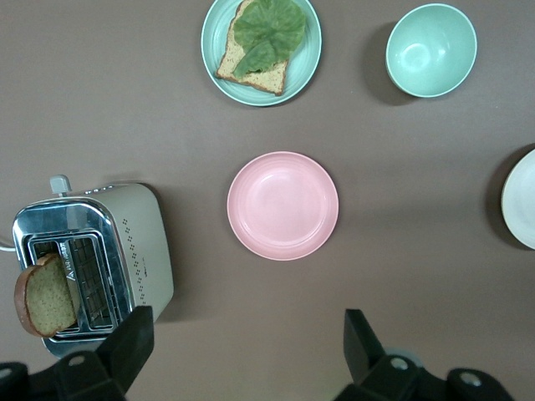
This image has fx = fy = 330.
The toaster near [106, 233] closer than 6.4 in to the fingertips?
no
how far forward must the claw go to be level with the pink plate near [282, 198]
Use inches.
around 17.3 in
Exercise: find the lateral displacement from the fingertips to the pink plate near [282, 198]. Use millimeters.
33 mm right
